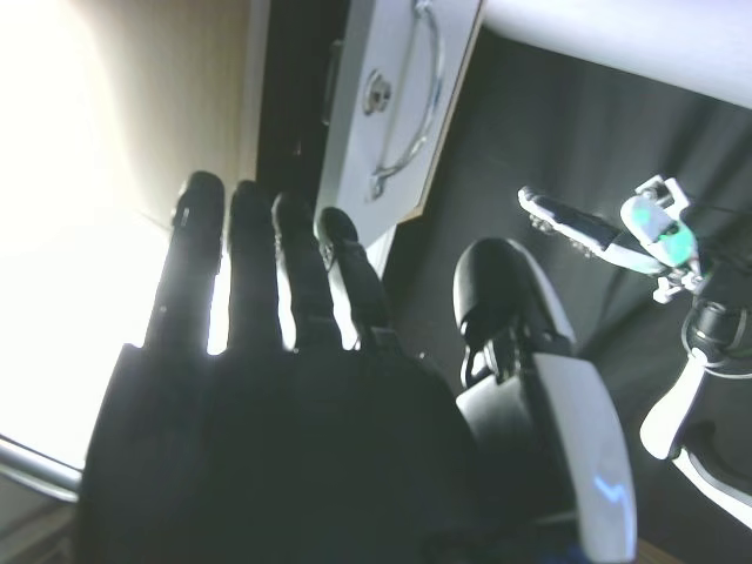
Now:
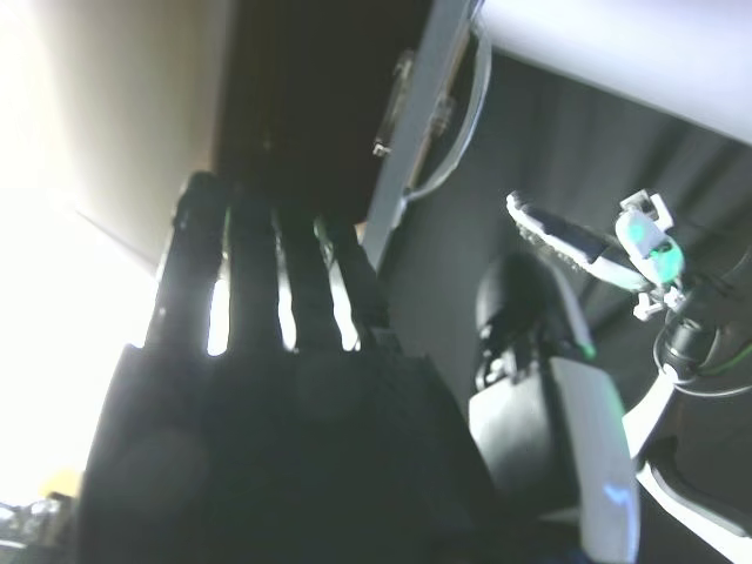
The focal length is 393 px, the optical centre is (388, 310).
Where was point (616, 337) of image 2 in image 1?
[651, 324]
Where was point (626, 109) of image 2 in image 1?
[649, 93]
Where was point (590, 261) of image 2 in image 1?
[602, 248]
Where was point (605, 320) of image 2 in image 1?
[637, 307]
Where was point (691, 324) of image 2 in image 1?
[715, 306]
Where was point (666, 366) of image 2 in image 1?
[695, 349]
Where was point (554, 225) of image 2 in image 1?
[564, 214]
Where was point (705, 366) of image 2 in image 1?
[733, 347]
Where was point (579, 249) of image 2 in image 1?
[591, 237]
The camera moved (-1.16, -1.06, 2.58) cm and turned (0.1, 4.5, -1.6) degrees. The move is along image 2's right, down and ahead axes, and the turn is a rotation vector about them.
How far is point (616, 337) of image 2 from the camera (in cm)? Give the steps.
In image 1: (651, 324)
Lens distortion: small
Corrected for the turn = (651, 324) rotated by (-0.1, -4.5, 1.6) degrees = (608, 331)
Shift in x = 608 - 616 = -8 px, too small to triangulate
Estimated depth ≈ 99.1 cm
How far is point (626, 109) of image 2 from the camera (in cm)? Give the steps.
In image 1: (649, 93)
Lens distortion: too large to triangulate
Estimated depth ≈ 83.4 cm
